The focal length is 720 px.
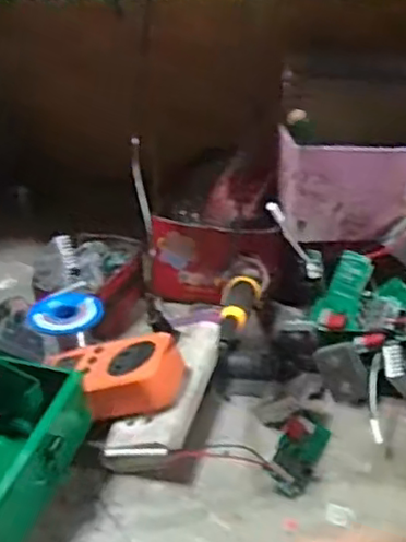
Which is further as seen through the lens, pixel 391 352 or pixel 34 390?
pixel 391 352

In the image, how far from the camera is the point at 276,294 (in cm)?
70.1

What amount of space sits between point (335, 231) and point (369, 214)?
31mm

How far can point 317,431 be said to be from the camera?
54.1cm

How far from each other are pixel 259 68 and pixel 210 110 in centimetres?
7.2

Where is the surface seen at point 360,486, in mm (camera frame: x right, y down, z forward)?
(113, 154, 505)

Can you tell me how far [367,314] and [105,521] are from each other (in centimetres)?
26.2

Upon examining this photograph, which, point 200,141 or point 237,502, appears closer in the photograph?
point 237,502

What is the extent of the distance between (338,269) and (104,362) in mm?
217

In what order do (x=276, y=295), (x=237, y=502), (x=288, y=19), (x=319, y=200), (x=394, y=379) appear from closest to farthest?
(x=237, y=502) → (x=394, y=379) → (x=319, y=200) → (x=276, y=295) → (x=288, y=19)

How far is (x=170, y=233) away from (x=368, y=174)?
19.1cm

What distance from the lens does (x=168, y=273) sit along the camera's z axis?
0.720 m

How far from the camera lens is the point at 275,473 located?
501 millimetres

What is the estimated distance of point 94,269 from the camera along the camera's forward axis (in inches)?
26.94

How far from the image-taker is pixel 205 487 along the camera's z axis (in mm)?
506

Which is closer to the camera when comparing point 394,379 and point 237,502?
point 237,502

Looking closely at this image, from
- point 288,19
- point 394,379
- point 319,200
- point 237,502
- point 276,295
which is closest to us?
point 237,502

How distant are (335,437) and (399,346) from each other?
0.285 feet

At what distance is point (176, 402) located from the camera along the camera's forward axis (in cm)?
53.9

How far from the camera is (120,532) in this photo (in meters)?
0.479

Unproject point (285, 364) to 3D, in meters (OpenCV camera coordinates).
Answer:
(0.073, 0.083, 0.631)

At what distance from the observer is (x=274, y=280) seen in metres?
0.698

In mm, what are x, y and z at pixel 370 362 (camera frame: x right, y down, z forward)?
(132, 73, 569)
